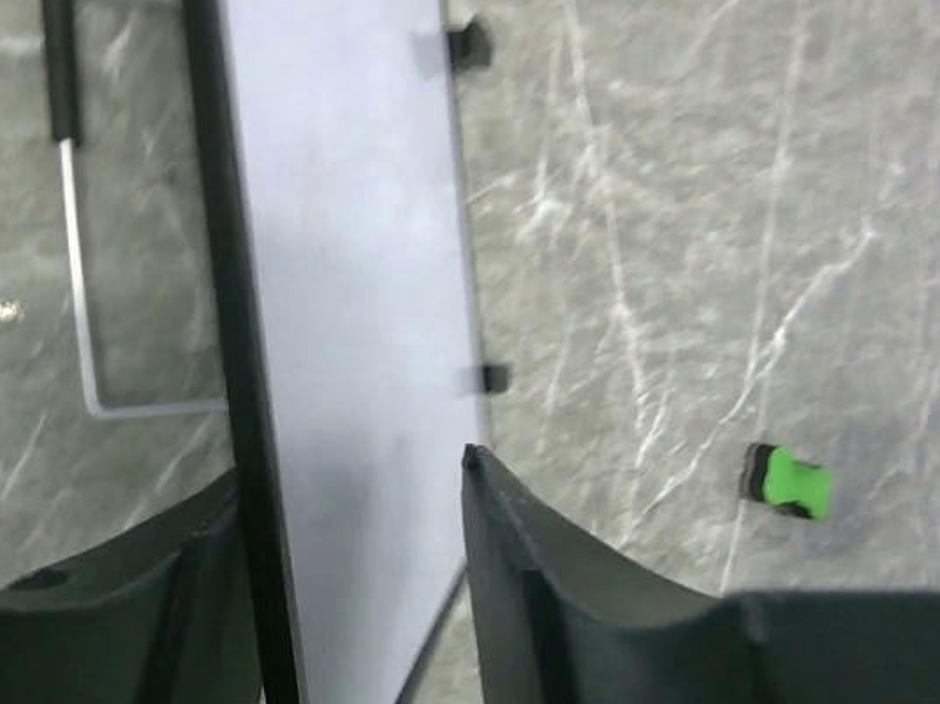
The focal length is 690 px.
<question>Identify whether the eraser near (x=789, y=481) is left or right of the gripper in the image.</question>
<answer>right</answer>
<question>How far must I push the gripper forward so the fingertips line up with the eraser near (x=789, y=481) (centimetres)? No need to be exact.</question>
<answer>15</answer>
